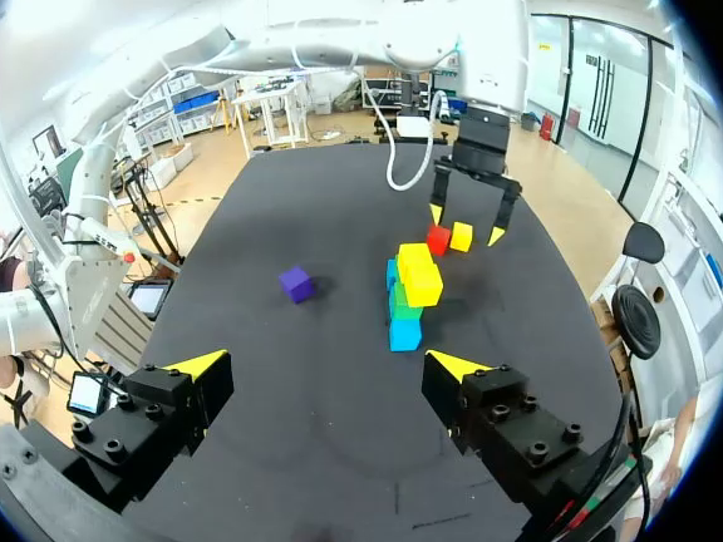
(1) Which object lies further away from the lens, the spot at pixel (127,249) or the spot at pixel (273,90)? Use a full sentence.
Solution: Looking at the spot at pixel (127,249) and the spot at pixel (273,90), the one further back is the spot at pixel (273,90).
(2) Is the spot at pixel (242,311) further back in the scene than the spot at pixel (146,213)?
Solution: Nope
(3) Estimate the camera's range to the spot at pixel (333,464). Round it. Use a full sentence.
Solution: The distance between the camera and the spot at pixel (333,464) comes out to 21 centimeters.
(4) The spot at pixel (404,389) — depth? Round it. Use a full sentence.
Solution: The camera sees the spot at pixel (404,389) at a depth of 26 centimeters.
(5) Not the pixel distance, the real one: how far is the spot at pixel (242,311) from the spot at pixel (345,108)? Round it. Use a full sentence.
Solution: The vector from the spot at pixel (242,311) to the spot at pixel (345,108) has a length of 404 centimeters.
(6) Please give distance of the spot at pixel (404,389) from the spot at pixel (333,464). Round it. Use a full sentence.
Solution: The distance of the spot at pixel (404,389) from the spot at pixel (333,464) is about 11 centimeters.
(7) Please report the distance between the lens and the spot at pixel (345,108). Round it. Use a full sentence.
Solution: The spot at pixel (345,108) has a depth from the camera of 349 centimeters.
